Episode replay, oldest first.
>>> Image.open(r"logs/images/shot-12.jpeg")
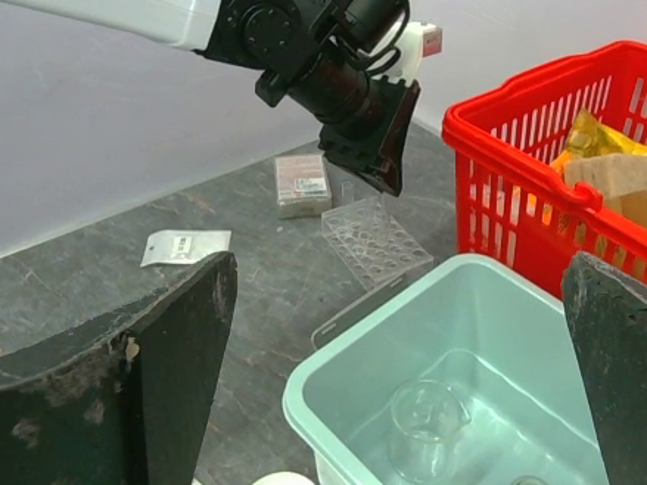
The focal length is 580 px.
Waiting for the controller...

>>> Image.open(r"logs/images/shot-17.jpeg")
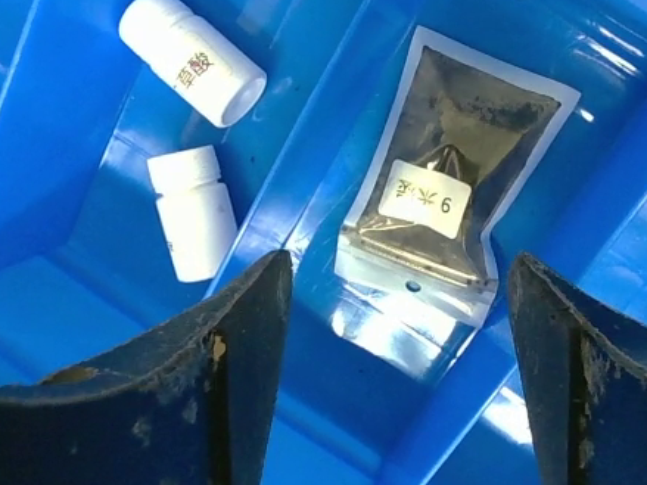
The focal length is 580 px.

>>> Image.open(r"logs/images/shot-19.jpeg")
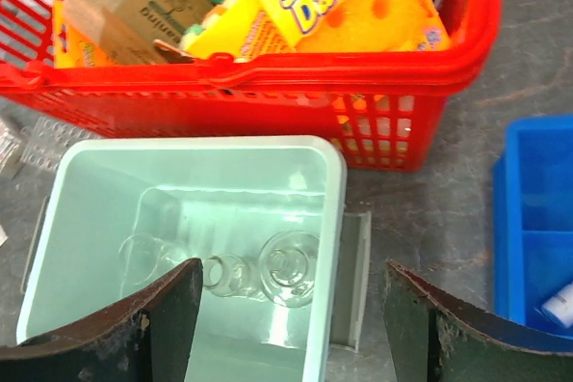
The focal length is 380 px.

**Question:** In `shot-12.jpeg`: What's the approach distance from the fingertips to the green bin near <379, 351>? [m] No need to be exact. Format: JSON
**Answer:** {"value_m": 0.11}

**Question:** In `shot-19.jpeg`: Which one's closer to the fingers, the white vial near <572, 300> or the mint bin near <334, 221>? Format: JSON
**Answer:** {"value": "mint bin"}

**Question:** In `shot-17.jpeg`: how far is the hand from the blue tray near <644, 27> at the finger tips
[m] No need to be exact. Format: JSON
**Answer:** {"value_m": 0.08}

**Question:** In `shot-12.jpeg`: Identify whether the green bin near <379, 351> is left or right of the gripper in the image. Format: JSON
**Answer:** {"value": "left"}

